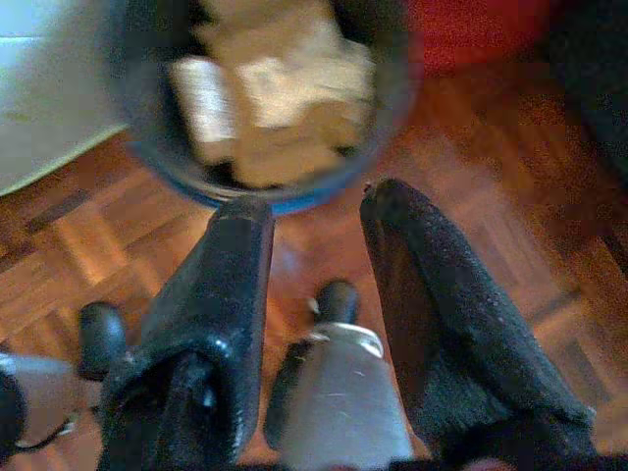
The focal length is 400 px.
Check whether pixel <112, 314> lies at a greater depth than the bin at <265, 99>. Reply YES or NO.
YES.
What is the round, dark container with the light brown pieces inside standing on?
A wooden floor
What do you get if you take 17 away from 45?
28
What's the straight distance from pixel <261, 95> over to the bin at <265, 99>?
About 0.007 m.
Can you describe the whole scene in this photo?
Two dark gripper fingers point toward a round, dark container with a blue rim that holds light brown and whitish pieces. It stands on a reddish-brown wooden floor, with a pale, curved-edged object on the left and something red on the right. The picture is somewhat blurry, and a silvery part is visible between the fingers.
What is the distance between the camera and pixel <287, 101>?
About 0.485 m.
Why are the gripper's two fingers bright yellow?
They aren't yellow; the gripper's two fingers are black or very dark.
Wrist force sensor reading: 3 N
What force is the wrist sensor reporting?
The wrist force sensor is reporting 3 N.
